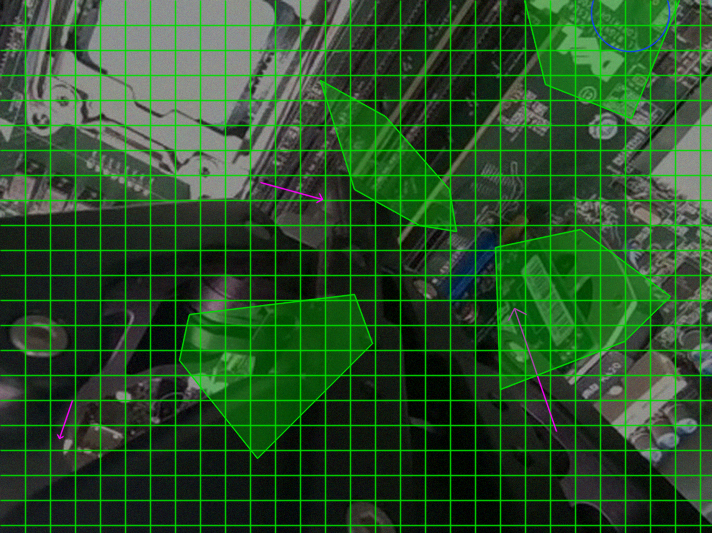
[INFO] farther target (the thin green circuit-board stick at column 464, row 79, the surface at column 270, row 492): the thin green circuit-board stick at column 464, row 79
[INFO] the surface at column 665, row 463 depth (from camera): 268 mm
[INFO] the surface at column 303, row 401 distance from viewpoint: 85 mm
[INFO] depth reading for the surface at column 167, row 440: 72 mm
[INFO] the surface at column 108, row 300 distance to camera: 86 mm
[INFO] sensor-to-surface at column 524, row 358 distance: 128 mm
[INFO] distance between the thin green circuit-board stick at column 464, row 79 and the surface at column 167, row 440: 143 mm
